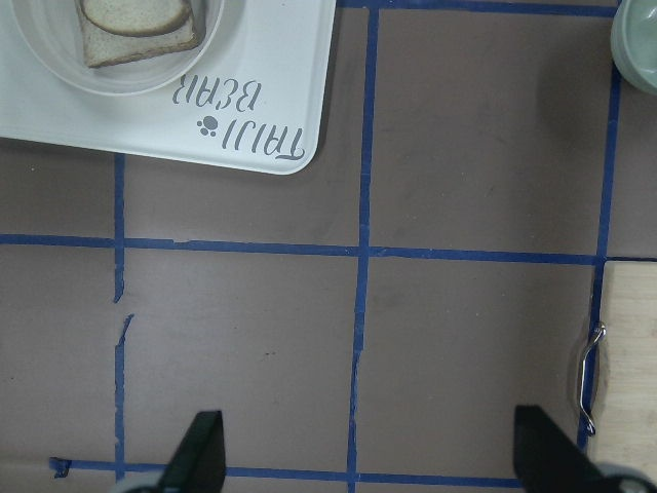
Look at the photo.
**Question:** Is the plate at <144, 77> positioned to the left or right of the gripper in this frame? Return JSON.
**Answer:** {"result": "left"}

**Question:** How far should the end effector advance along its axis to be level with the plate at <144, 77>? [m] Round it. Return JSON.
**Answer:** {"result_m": 0.32}

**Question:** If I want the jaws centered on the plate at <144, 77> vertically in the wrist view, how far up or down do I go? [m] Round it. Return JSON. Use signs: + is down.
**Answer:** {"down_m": -0.19}

